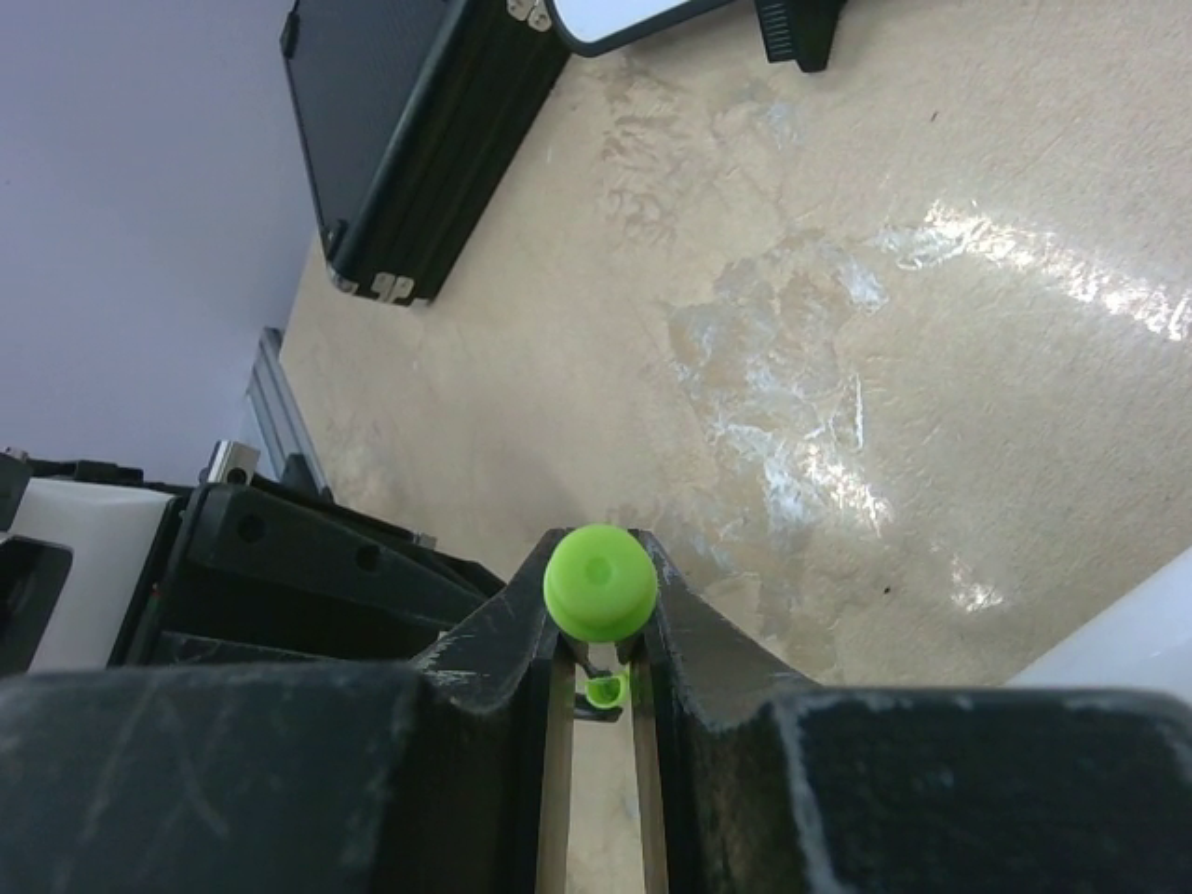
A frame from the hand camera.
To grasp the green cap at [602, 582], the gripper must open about 0.013 metres.
